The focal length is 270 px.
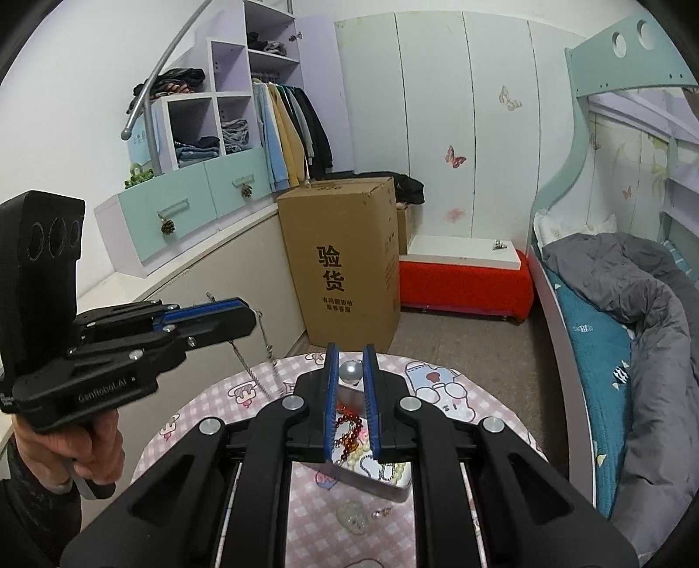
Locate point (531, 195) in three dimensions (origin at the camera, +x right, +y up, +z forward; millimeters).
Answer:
(1060, 516, 1241)

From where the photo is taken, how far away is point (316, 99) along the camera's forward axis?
1.32 m

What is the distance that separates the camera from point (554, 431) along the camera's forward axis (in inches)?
29.44

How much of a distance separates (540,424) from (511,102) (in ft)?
5.23

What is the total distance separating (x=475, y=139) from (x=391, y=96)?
531 millimetres

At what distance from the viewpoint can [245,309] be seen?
140 millimetres

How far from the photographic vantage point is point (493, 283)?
1.26 metres

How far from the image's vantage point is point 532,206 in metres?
1.27

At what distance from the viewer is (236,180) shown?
0.99 meters

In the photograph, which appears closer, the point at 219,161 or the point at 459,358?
the point at 219,161

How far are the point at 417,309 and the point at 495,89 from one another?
1399 millimetres

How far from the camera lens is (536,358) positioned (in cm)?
111.3

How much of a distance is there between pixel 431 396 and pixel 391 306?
3.158 ft

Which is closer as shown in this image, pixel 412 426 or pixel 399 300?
pixel 412 426

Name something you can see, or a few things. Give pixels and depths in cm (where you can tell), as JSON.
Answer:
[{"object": "single silver pearl", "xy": [350, 371]}, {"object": "silver chain", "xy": [268, 350]}, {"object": "tall cardboard box", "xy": [344, 258], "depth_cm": 110.5}, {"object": "red bench", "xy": [462, 279], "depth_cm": 131.3}, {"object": "small earring", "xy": [382, 511], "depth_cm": 20.8}, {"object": "pink checked cloth", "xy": [245, 393], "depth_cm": 37.3}]

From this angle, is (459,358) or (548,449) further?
(459,358)

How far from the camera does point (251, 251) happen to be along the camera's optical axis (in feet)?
3.33

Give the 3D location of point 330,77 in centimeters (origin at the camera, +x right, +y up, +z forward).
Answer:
(-10.2, 120.2, 122.8)
